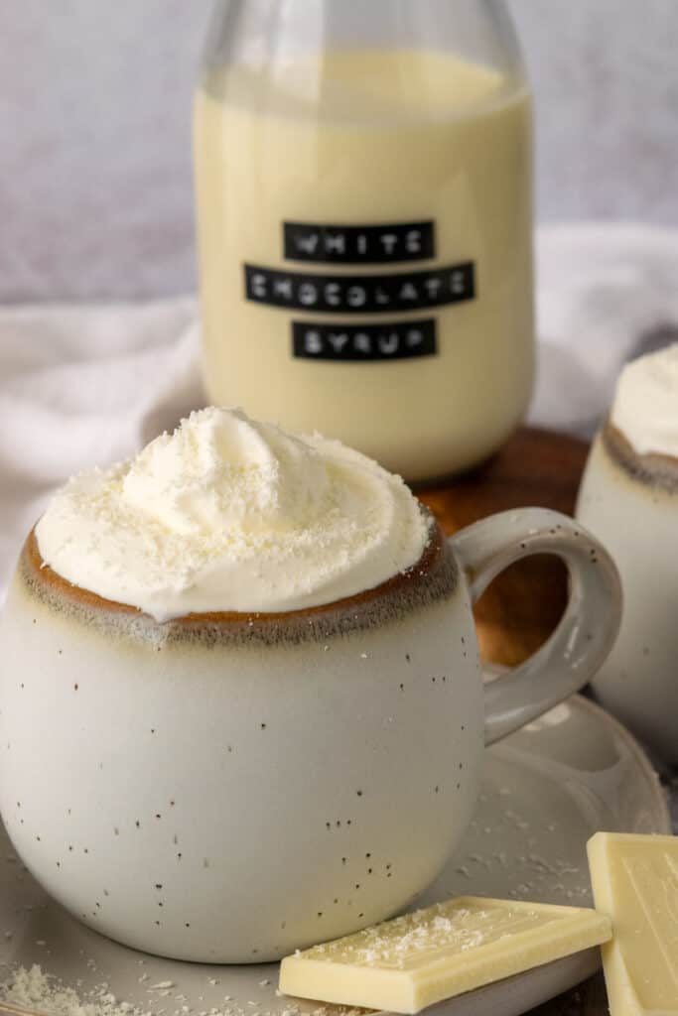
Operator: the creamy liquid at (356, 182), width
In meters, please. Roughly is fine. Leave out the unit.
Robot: 0.09
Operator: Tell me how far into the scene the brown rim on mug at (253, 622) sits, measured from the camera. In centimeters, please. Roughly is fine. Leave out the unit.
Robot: 47
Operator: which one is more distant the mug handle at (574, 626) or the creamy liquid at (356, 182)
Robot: creamy liquid
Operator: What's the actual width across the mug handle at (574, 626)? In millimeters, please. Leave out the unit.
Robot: 31
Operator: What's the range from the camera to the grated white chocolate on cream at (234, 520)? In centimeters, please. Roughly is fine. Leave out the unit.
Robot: 48
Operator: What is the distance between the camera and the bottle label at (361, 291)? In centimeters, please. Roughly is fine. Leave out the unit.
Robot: 67
